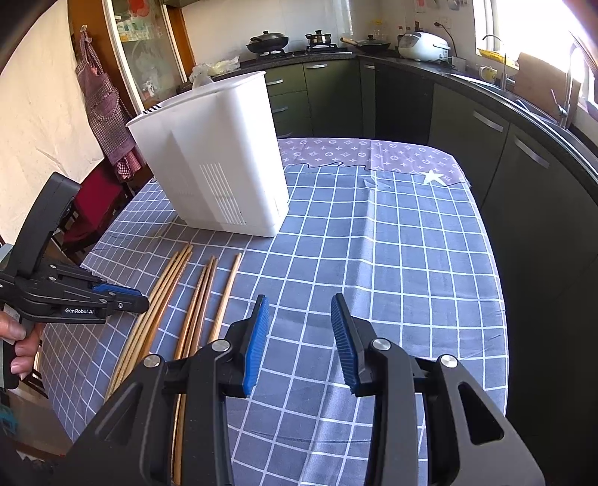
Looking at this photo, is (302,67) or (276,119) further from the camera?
(276,119)

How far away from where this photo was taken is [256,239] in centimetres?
24.7

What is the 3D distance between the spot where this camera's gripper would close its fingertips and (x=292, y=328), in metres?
0.056

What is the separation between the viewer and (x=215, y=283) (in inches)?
8.54

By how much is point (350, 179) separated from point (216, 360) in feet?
0.893

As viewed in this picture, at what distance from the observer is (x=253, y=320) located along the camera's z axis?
0.097 meters

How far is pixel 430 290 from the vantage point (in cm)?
17.6

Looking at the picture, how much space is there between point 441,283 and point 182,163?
26.2cm

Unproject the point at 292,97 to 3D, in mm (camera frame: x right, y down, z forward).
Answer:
(-35, -1072, 1404)

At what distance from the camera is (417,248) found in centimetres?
20.5

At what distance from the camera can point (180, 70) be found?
1.219 metres

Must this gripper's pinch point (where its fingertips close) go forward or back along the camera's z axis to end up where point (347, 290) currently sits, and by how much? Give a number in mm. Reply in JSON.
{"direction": "forward", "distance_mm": 61}

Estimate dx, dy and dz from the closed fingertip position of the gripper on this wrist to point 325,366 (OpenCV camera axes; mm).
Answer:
(20, 52, 24)

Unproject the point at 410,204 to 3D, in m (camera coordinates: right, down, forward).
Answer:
(0.134, -0.050, 0.245)

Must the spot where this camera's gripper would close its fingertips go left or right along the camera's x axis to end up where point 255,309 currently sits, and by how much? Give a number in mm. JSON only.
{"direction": "left", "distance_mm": 21}

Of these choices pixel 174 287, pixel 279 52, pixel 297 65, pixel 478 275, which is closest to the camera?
pixel 478 275

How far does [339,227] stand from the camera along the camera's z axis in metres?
0.239

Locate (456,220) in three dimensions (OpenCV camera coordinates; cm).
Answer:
(18.3, -3.1, 21.8)

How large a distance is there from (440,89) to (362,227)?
81.1cm

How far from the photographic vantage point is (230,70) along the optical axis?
133.1 cm

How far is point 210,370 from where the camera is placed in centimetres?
6.4

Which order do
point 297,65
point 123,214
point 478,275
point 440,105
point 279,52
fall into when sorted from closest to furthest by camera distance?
point 478,275 → point 123,214 → point 440,105 → point 297,65 → point 279,52

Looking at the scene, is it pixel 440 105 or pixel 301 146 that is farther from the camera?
pixel 440 105

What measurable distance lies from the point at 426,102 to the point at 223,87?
973 millimetres

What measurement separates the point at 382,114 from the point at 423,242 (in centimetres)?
134.9

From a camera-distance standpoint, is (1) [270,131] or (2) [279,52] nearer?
(1) [270,131]

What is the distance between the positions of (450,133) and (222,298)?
0.908 metres
